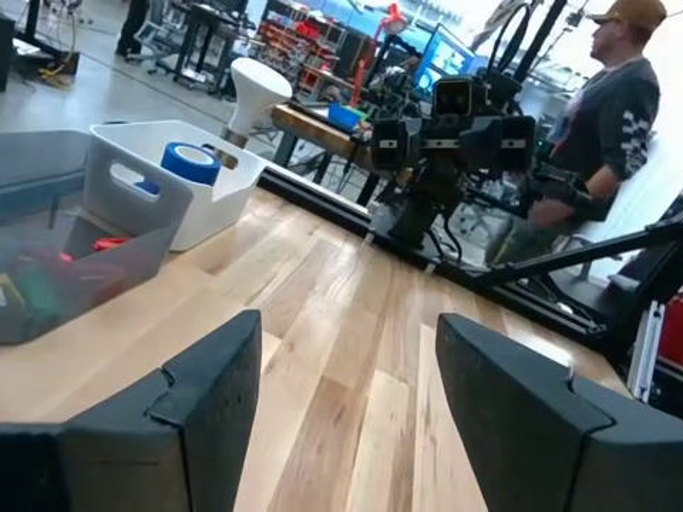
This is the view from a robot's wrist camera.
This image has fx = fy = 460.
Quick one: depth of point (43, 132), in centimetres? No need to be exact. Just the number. 39
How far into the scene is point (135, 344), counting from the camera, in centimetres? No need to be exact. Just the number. 33
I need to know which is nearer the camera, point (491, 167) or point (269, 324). point (269, 324)
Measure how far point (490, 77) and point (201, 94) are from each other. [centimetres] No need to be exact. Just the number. 545
